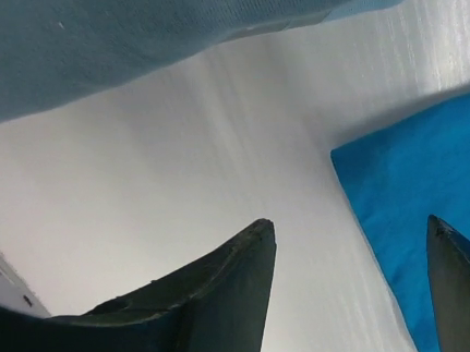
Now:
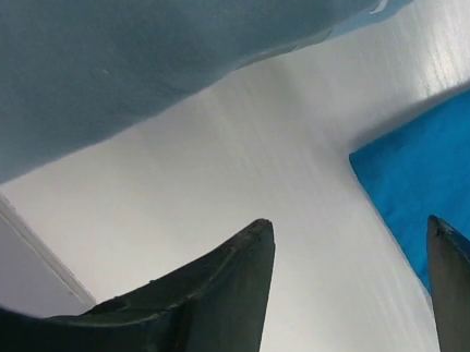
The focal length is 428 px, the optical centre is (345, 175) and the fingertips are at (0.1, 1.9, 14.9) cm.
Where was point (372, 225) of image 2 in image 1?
[346, 228]
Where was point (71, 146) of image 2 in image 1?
[12, 111]
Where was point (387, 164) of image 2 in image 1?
[371, 165]
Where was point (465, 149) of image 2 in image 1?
[452, 156]
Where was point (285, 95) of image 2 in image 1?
[268, 80]
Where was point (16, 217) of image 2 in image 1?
out of view
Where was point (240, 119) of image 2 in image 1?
[222, 104]
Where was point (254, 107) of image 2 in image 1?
[233, 90]
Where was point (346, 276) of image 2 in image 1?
[313, 279]
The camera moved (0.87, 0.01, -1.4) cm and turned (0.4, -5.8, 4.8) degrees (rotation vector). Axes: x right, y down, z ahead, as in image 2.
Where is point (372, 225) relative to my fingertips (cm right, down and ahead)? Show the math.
Match in image 1: (346, 228)
Lens distortion: small
Corrected for the turn = (346, 228) rotated by (-0.4, 5.8, -4.8) degrees = (394, 229)
Parallax in x = 394 - 372 = 22 px
Pixels from centre = 394 - 345 = 49 px
Depth = (focal length * move right - pixels from centre * move ahead) / parallax = (428 * 0.87 - 49 * (-1.4)) / 22 = (372.36 - (-68.6)) / 22 = 440.96 / 22 = 20.0 cm
Right of the camera = (x - centre x) * depth / focal length = (372 - 345) * 20.0 / 428 = 1.3 cm
Down from the camera = (y - centre y) * depth / focal length = (225 - 175) * 20.0 / 428 = 2.3 cm
From the fingertips = (right, down, depth) - fingertips = (1.3, 2.3, 20.0) - (0.1, 1.9, 14.9) = (1.2, 0.4, 5.1) cm
If I closed now, would that point be between the fingertips? no
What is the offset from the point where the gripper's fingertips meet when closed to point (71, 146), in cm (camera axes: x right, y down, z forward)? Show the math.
Match in image 1: (12, 111)
Lens distortion: small
Corrected for the turn = (12, 111) rotated by (-0.4, 5.8, -4.8) degrees = (73, 143)
Parallax in y = 143 - 146 = -3 px, too small to triangulate
Estimated depth ~ 13.5 cm
Right of the camera ~ -8.8 cm
Down from the camera ~ -0.9 cm
From the fingertips = (right, down, depth) - fingertips = (-8.8, -0.9, 13.5) - (0.1, 1.9, 14.9) = (-8.9, -2.8, -1.4) cm
If I closed now, would that point be between the fingertips? no
